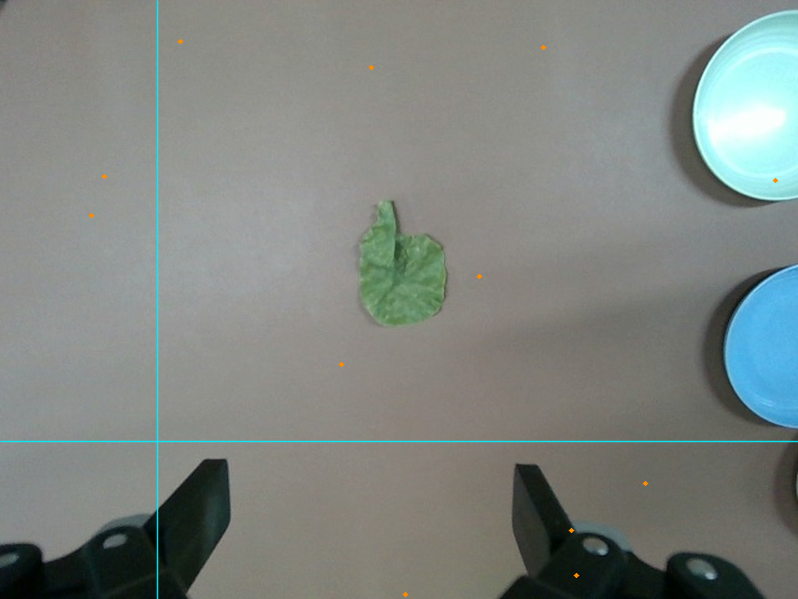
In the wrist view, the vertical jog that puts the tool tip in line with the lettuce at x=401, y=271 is 66 millimetres up.
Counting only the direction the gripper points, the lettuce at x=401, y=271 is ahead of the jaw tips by 416 millimetres.
